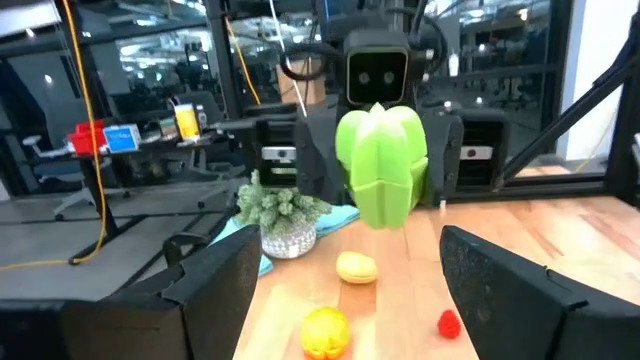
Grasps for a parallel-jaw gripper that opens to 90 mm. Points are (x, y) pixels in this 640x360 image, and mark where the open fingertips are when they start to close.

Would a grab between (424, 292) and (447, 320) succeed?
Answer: No

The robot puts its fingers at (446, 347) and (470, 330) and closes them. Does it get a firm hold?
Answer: No

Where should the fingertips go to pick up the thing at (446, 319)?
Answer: [[435, 338], [459, 322]]

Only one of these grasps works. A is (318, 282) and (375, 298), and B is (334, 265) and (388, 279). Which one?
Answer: B

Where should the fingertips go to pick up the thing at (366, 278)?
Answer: [[325, 276], [390, 273]]

